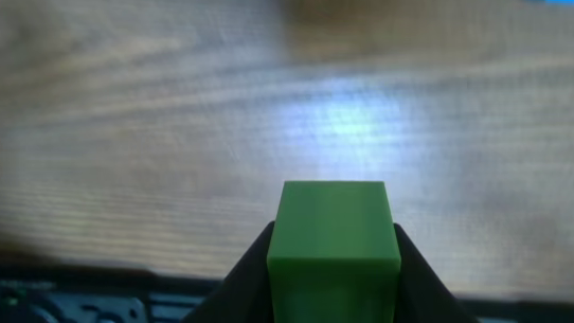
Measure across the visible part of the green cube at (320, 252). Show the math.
True size ≈ 2.6 cm
Edge pixels: (269, 252), (398, 252)
Apparent size = 398 - 269 = 129 px
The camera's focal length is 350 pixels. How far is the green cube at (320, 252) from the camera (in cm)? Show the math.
Depth = focal length × true size / apparent size = 350 × 2.6 / 129 = 7.1 cm
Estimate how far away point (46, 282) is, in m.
0.289
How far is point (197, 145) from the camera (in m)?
0.251
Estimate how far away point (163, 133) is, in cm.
24.9
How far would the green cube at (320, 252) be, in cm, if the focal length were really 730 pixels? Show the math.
Depth = focal length × true size / apparent size = 730 × 2.6 / 129 = 14.7 cm
